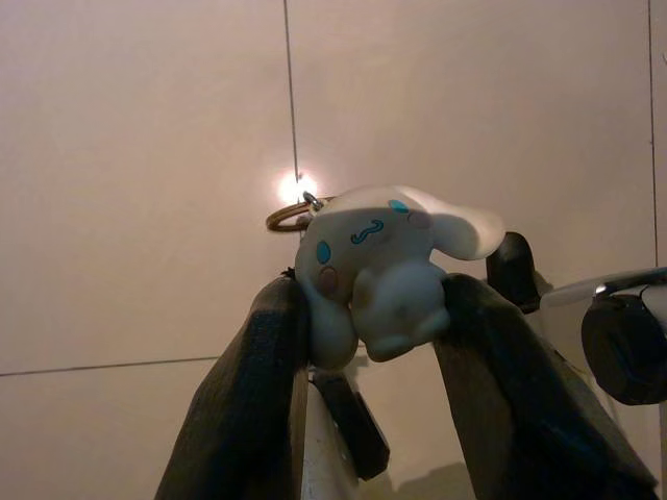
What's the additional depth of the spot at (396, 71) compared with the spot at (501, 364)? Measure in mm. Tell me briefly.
551 mm behind.

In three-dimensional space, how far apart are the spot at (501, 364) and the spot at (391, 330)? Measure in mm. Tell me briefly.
23 mm

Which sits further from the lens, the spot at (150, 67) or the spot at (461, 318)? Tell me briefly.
That would be the spot at (150, 67).

